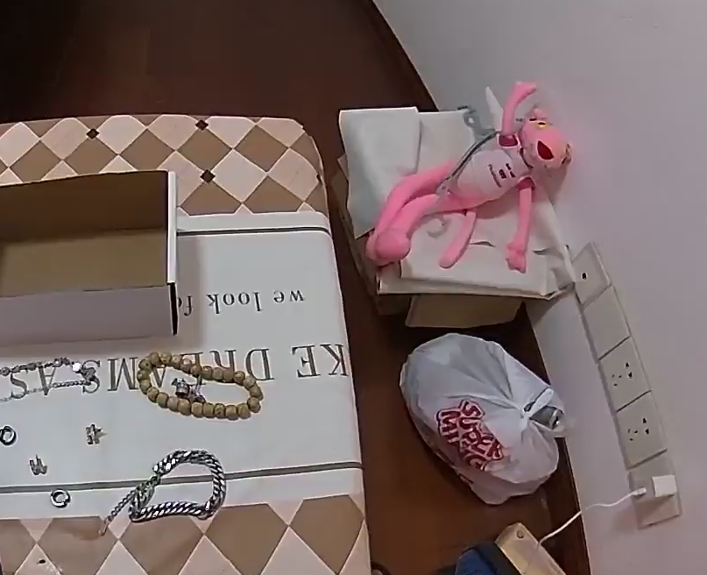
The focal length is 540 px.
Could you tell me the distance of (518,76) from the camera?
1.005 metres

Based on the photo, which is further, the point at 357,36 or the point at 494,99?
the point at 357,36

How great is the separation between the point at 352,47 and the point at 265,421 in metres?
1.553

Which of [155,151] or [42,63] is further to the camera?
[42,63]

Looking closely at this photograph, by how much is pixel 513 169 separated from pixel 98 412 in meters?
0.782

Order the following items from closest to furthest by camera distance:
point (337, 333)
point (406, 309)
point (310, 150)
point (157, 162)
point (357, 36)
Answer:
point (337, 333) < point (157, 162) < point (310, 150) < point (406, 309) < point (357, 36)

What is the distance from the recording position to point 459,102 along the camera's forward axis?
4.134 ft

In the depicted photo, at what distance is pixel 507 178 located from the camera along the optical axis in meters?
0.916

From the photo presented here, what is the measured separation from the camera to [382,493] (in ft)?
2.768

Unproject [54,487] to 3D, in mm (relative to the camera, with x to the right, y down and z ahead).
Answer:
(-209, 138, 320)

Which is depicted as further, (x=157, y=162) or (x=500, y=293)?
(x=500, y=293)

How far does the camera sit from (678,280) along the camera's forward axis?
662 mm

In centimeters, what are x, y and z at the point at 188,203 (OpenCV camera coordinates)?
(-15.4, -8.4, 50.1)

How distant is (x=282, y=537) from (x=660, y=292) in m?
0.635

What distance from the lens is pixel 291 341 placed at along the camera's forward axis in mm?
440

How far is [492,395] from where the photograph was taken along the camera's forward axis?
80.7 centimetres

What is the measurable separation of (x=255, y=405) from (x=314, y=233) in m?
0.188

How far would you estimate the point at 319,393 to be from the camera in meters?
0.419

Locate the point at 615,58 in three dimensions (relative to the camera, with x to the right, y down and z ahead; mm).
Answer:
(432, -376, 738)

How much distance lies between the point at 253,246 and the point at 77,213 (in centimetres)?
16.2

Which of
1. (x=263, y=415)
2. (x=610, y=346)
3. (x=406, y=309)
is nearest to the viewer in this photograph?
(x=263, y=415)

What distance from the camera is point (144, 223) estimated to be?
46.2 centimetres

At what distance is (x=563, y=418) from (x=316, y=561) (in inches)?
23.17
